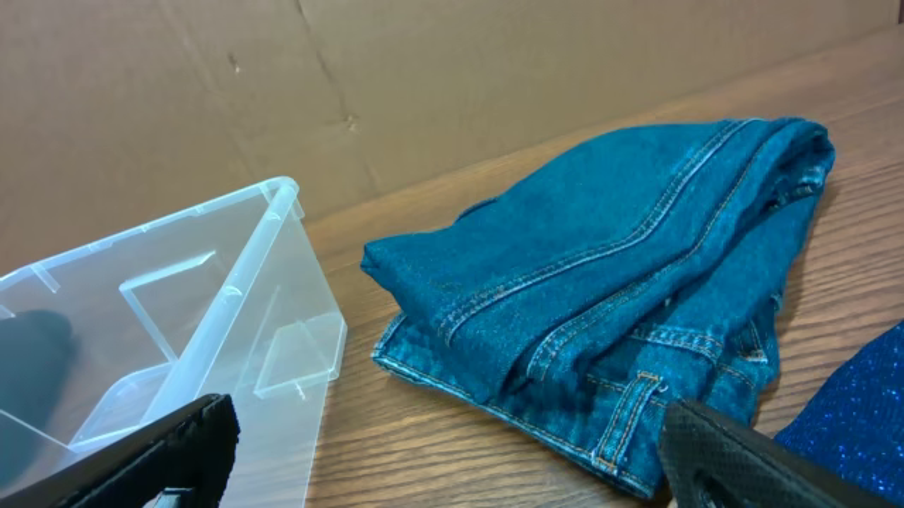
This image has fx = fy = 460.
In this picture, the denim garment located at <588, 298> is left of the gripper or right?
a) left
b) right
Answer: b
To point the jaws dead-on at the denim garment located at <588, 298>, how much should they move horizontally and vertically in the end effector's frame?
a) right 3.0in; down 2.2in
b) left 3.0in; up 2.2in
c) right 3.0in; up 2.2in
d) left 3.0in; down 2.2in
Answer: a
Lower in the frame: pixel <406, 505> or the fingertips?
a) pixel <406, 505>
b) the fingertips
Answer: a
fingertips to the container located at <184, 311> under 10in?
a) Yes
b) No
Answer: b
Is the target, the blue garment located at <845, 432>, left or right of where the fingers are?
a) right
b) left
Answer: a
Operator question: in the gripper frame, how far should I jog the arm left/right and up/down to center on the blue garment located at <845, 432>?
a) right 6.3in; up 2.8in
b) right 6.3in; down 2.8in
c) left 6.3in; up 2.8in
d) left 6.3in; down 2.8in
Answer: b
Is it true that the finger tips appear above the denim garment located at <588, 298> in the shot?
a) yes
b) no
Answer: b
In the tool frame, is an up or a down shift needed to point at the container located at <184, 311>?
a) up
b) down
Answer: b
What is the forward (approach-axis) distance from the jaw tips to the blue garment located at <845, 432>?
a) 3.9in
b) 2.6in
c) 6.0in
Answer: b
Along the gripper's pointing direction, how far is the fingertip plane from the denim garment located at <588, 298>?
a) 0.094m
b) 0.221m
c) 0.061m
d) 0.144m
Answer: d
